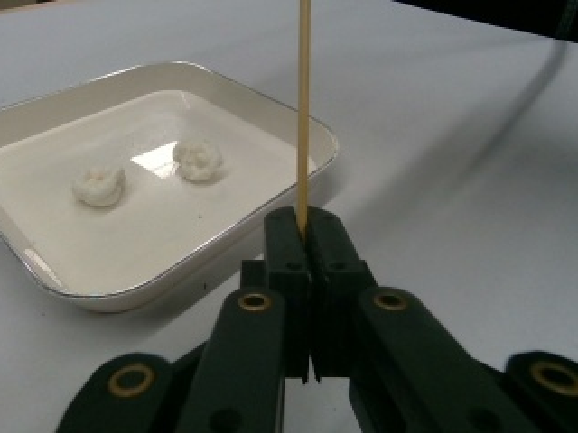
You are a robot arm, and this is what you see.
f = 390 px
Question: I'd like the distance from the camera to the spot at pixel (53, 249).
Answer: 15.1 cm.

Question: Estimate depth: the spot at pixel (474, 125).
Answer: 25.9 cm.

Question: Say the depth of the spot at pixel (156, 33).
Answer: 34.4 cm.

Question: the spot at pixel (380, 276) further than 6.7 cm from cam
Answer: Yep.

Question: does the spot at pixel (353, 291) sit closer to the lens than the spot at pixel (9, 96) does
Answer: Yep.

Question: How far does the spot at pixel (203, 36) lie from the point of view of this shot?
Answer: 34.5 cm.

Question: Using depth, how far is the spot at pixel (353, 291) from the spot at pixel (380, 276)?
Answer: 9.0 cm.

